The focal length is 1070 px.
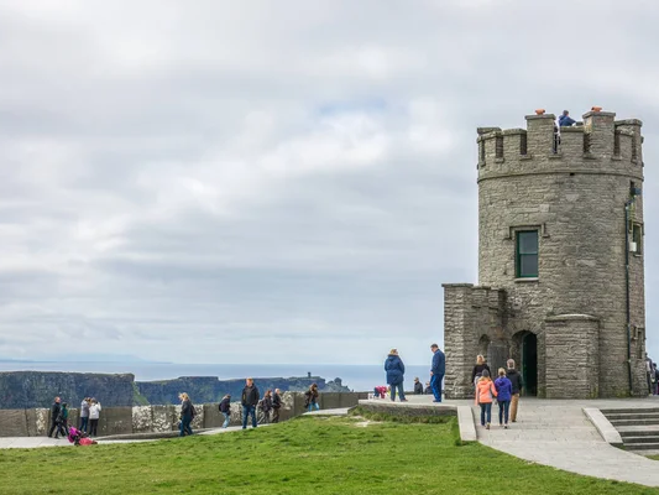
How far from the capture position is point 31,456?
24000mm

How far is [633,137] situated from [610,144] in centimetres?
120

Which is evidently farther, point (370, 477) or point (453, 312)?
point (453, 312)

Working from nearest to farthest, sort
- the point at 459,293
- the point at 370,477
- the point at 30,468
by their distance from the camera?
the point at 370,477 → the point at 30,468 → the point at 459,293

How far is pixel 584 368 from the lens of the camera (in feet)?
101

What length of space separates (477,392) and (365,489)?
763cm

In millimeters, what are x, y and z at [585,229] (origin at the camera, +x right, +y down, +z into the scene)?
(7614, -533, 32082)

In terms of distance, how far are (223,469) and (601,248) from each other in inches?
664

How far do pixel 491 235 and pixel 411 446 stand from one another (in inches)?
496

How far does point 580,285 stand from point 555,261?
1.00 metres

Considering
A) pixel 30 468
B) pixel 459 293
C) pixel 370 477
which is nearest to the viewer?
pixel 370 477

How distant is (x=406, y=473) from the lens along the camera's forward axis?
17.9 meters

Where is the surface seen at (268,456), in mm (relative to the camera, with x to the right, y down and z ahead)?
(-1223, 4205, 21672)

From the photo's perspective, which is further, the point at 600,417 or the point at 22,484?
the point at 600,417

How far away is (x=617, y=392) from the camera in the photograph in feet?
104

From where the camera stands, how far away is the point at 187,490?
16564 mm

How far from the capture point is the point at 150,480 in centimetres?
1791

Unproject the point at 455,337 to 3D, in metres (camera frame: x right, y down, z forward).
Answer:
(3.62, 2.58, 30.93)

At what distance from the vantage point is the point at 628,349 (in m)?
32.3

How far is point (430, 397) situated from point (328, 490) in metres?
17.0

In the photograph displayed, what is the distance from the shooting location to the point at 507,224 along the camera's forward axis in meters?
32.8

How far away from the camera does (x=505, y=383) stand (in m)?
23.6

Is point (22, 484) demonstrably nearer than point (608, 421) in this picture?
Yes
